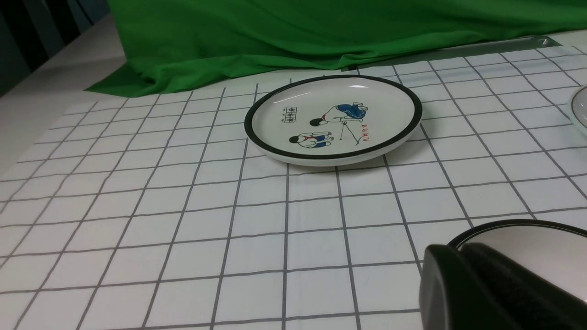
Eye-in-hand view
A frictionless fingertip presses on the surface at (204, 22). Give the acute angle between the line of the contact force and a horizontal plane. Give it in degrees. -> about 1°
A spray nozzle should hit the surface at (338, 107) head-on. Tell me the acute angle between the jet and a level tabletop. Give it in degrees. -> about 89°
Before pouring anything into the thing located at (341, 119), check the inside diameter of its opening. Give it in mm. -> about 178mm
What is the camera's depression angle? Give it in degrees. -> about 35°
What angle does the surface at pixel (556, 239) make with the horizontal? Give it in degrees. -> about 61°
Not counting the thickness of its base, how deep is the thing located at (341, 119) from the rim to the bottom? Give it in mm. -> about 18mm
